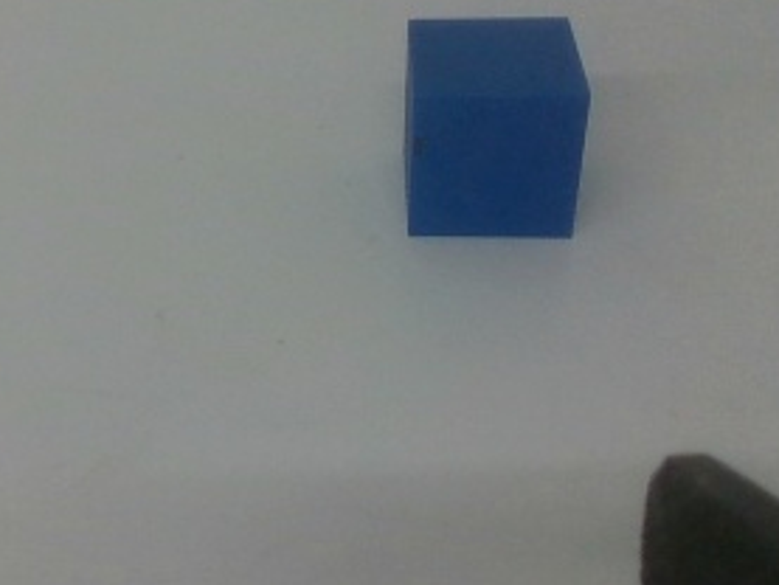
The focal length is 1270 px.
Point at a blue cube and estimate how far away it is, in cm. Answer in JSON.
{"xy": [496, 80], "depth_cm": 35.6}
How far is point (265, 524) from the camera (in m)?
0.291
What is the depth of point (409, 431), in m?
0.314
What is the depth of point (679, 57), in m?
0.472
